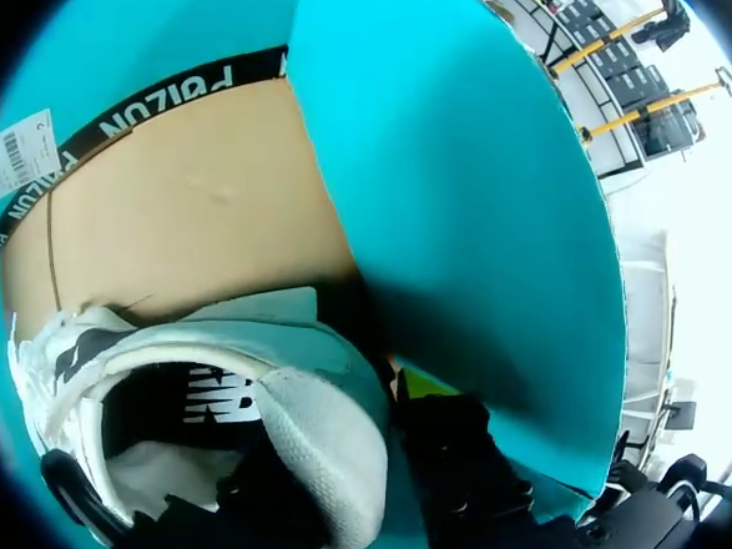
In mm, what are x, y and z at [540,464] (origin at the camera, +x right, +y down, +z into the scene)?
(69, 77, 67)

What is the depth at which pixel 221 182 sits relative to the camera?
0.151 metres

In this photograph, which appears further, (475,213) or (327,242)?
(327,242)

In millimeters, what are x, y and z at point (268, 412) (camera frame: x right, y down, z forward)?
(-25, 35, 58)

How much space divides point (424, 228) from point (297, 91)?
151mm

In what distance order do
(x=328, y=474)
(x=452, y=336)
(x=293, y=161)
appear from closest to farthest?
(x=328, y=474) → (x=452, y=336) → (x=293, y=161)

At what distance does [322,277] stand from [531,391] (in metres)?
0.134

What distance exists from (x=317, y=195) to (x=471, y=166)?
0.410 ft

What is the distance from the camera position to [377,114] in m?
0.088

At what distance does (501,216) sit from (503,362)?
0.049 meters

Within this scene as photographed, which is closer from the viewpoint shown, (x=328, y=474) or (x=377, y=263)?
(x=328, y=474)

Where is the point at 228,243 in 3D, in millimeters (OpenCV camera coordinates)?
(-87, -19, 151)

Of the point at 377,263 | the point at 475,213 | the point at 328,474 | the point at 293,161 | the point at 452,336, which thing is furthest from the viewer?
the point at 293,161

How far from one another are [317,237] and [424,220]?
0.093 meters

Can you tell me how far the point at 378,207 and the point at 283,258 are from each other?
0.075 meters

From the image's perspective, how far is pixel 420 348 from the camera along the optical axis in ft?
0.424

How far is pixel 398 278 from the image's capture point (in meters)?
0.124

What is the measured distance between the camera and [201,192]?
0.482ft

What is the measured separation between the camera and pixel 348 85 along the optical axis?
9.5 centimetres

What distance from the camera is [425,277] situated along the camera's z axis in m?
0.103

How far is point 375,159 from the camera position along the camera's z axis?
10.2 cm

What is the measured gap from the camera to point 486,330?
0.264ft
